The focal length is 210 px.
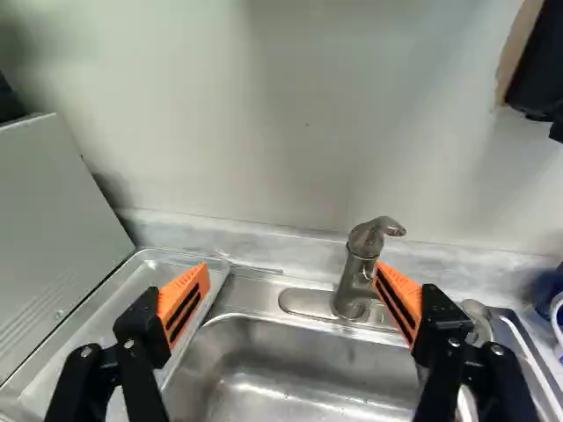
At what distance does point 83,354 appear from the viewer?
9.8 cm

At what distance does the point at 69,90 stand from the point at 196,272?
45.2 cm

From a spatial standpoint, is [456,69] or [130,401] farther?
[456,69]

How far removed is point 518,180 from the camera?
310 mm

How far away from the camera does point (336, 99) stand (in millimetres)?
292

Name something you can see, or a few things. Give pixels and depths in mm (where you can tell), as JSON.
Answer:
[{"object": "metal tray", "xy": [135, 294]}, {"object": "faucet", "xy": [354, 286], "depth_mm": 313}]

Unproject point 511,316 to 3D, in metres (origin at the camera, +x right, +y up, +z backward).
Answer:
(0.413, -0.180, -0.379)

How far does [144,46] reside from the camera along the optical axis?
292 mm

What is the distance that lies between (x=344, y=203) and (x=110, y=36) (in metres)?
0.442

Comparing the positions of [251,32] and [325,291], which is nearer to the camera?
[251,32]

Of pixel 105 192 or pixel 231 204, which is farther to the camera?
pixel 105 192

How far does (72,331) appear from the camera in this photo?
1.165ft

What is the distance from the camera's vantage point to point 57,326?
344mm

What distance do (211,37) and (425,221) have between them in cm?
43.8

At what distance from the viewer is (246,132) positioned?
342 millimetres

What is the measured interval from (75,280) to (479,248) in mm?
740

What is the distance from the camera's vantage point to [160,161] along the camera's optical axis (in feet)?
1.330

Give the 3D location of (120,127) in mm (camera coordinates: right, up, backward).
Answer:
(-307, 168, -378)
